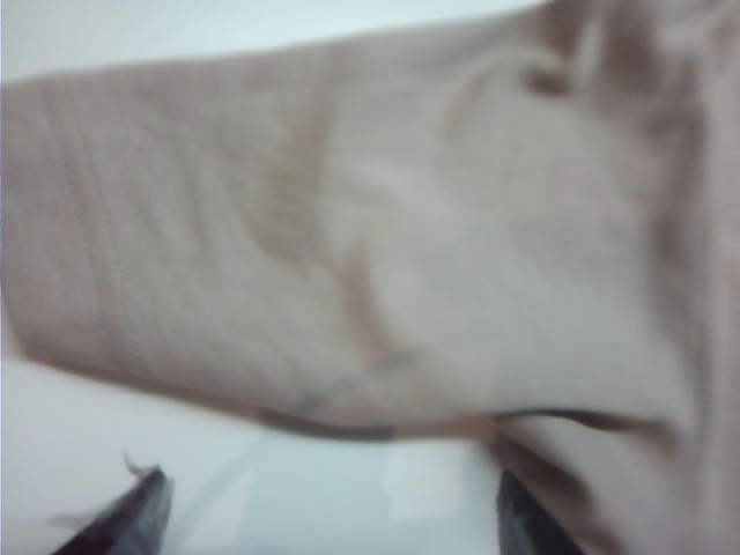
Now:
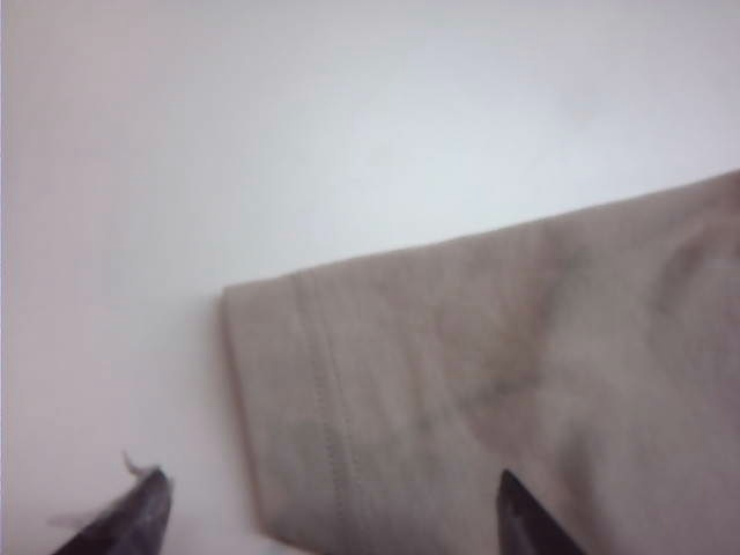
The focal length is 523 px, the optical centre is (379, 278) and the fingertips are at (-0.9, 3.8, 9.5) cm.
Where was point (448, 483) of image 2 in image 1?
[227, 289]
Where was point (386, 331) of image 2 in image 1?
[157, 139]
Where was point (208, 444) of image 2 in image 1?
out of view
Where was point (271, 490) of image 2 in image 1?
[21, 302]
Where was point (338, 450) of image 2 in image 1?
[99, 258]
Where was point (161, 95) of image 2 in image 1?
out of view
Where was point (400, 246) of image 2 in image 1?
[171, 56]
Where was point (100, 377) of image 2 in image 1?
out of view
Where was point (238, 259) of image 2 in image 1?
out of view
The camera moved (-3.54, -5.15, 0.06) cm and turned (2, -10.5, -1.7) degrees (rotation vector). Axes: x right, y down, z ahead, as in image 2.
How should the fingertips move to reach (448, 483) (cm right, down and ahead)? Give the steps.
In image 1: (227, 289)
Lens distortion: small
Corrected for the turn = (227, 289) rotated by (-2, 10.5, 1.7) degrees = (326, 304)
Shift in y = 304 - 483 = -179 px
Pixels from centre = 304 - 278 = 26 px
Depth = (focal length × move down - pixels from centre × move ahead) / shift = (523 × (-5.15) - 26 × 0.06) / (-179) = (-2693.45 - 1.56) / (-179) = -2695.01 / (-179) = 15.1 cm
Right of the camera = (x - centre x) × depth / focal length = (448 - 379) × 15.1 / 523 = 2.0 cm
Down from the camera = (y - centre y) × depth / focal length = (483 - 278) × 15.1 / 523 = 5.9 cm
From the fingertips = (right, down, depth) - fingertips = (2.0, 5.9, 15.1) - (-0.9, 3.8, 9.5) = (2.9, 2.1, 5.6) cm
If I closed now, would that point be between the fingertips? no
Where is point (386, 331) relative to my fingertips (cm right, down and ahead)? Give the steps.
In image 1: (157, 139)
Lens distortion: small
Corrected for the turn = (157, 139) rotated by (-2, 10.5, 1.7) degrees = (268, 161)
Shift in y = 161 - 331 = -170 px
Pixels from centre = 161 - 278 = -117 px
Depth = (focal length × move down - pixels from centre × move ahead) / shift = (523 × (-5.15) - (-117) × 0.06) / (-170) = (-2693.45 - (-7.02)) / (-170) = -2686.43 / (-170) = 15.8 cm
Right of the camera = (x - centre x) × depth / focal length = (386 - 379) × 15.8 / 523 = 0.2 cm
Down from the camera = (y - centre y) × depth / focal length = (331 - 278) × 15.8 / 523 = 1.6 cm
From the fingertips = (right, down, depth) - fingertips = (0.2, 1.6, 15.8) - (-0.9, 3.8, 9.5) = (1.1, -2.2, 6.3) cm
If I closed now, would that point be between the fingertips? no
